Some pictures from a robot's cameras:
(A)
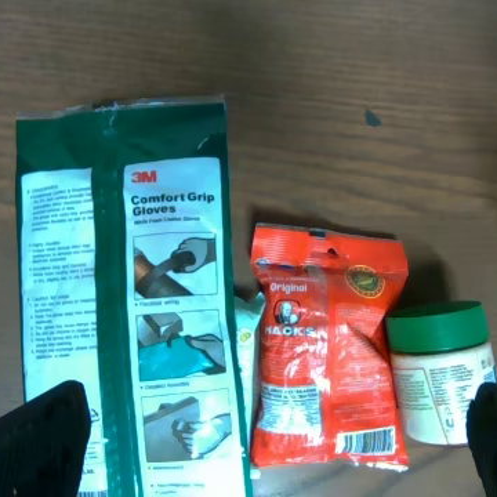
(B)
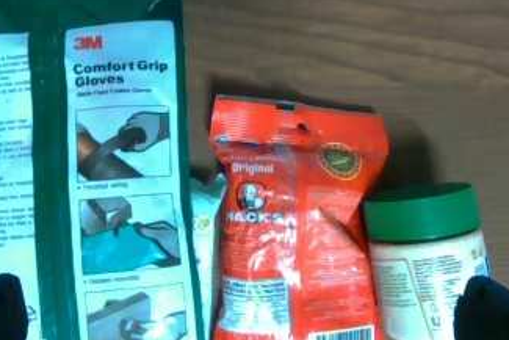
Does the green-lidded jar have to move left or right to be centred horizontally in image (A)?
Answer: left
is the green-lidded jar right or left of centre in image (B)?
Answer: right
